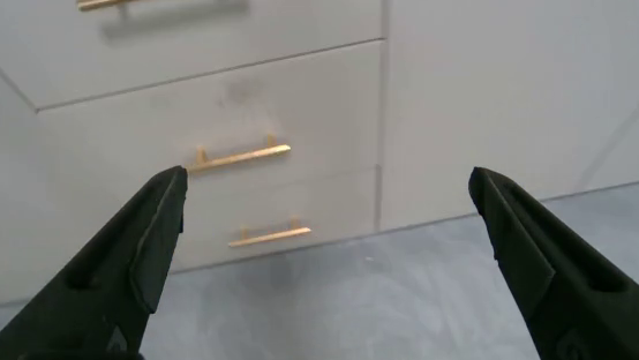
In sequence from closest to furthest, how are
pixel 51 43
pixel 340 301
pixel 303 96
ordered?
pixel 51 43, pixel 303 96, pixel 340 301

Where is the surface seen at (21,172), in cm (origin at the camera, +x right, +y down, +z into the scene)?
(-42.7, -1.1, 51.5)

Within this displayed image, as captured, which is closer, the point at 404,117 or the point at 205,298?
the point at 404,117

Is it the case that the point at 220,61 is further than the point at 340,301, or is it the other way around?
the point at 340,301

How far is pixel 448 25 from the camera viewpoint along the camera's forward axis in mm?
493

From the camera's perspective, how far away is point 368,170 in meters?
0.674

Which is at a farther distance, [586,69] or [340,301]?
[340,301]

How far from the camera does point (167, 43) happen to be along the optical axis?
41.9cm

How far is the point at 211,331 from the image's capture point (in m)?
0.811

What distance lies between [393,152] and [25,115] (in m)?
0.530

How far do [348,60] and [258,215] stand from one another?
35.0cm

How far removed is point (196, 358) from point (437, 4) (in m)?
0.785

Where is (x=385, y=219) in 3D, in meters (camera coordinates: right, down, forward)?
(0.144, 0.087, 0.835)

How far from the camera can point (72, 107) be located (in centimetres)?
45.1

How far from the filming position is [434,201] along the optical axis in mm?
812

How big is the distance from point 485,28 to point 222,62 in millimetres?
346

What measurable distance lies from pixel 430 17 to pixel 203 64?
287 mm

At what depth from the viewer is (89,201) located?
596mm

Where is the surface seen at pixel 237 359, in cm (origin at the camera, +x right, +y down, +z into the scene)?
(-17.4, 37.6, 77.5)

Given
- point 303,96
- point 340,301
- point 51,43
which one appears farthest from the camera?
point 340,301

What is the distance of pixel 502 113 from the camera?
633mm

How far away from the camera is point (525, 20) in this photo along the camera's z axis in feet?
1.680

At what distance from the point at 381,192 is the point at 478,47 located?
0.312 metres
